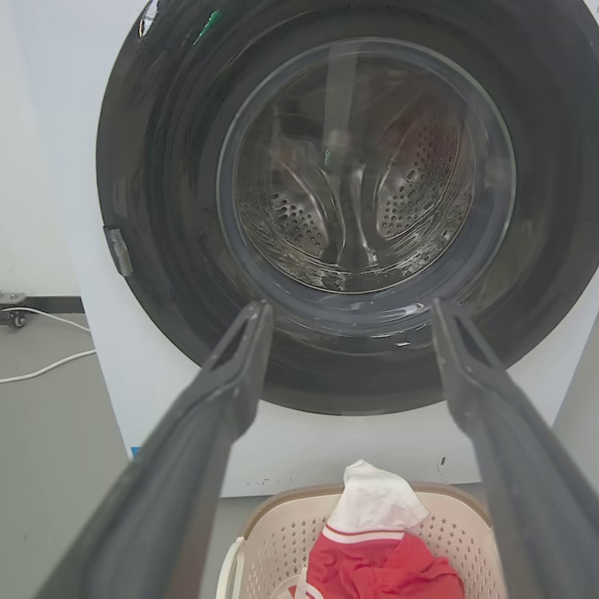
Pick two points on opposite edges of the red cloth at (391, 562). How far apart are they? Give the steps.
Real size ≈ 17.5 cm
Edges: (308, 562), (448, 562)
Size in pixels = 448 - 308 = 140 px
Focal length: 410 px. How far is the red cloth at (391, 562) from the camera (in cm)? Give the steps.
Depth = focal length * real size / size in pixels = 410 * 17.5 / 140 = 51.2 cm
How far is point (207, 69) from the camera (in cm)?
33.0
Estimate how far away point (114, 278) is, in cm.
42.4
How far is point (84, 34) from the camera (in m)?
0.32
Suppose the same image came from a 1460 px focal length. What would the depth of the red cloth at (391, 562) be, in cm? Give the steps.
Depth = focal length * real size / size in pixels = 1460 * 17.5 / 140 = 182.5 cm
